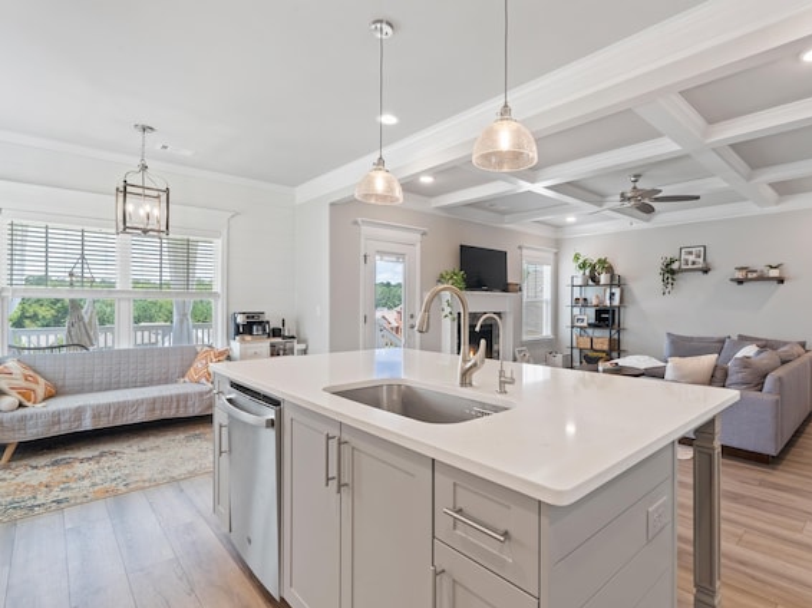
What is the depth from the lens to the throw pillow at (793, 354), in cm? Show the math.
Opposite edges: (779, 357), (802, 346)
Actual span parallel to the image plane: about 27.5 cm
Apparent span = sqrt((802 - 779)^2 + (357 - 346)^2) = 25 px
Focal length: about 440 px
Depth = focal length * actual span / apparent span = 440 * 27.5 / 25 = 484.0 cm
